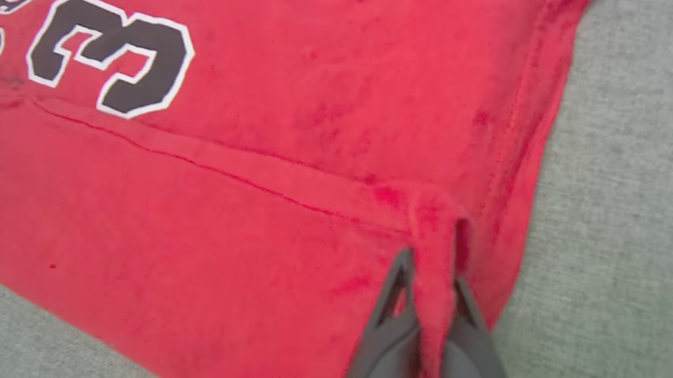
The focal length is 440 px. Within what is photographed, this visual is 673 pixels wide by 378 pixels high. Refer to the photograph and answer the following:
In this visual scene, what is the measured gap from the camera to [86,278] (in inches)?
6.43

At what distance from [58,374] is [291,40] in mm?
141

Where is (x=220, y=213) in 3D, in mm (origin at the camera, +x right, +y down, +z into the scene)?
(-37, 8, 152)

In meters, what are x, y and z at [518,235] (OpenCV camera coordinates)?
(0.053, 0.013, 0.120)

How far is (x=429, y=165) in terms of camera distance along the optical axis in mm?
133

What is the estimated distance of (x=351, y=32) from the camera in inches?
6.40

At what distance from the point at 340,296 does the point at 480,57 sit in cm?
8.8

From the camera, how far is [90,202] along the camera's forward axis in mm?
171

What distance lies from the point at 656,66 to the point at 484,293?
95 mm

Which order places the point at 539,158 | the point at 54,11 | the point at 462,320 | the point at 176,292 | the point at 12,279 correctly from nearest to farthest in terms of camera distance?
the point at 462,320 < the point at 539,158 < the point at 176,292 < the point at 12,279 < the point at 54,11

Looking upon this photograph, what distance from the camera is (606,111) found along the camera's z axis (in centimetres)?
12.8

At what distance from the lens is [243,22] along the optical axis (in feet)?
0.59

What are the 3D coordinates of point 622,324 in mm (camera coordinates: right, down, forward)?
(78, 37, 104)

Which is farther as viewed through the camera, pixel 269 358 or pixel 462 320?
pixel 269 358

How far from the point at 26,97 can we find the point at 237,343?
0.460ft

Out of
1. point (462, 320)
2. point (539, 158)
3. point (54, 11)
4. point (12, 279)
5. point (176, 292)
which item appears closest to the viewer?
point (462, 320)

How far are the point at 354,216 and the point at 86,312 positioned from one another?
100 millimetres

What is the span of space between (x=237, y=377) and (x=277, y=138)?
78 millimetres

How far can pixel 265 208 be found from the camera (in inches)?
5.79

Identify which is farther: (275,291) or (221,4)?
(221,4)

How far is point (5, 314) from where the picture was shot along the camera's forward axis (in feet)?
0.57

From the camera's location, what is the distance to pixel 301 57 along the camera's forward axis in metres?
0.17

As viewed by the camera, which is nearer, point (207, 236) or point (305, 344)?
point (305, 344)
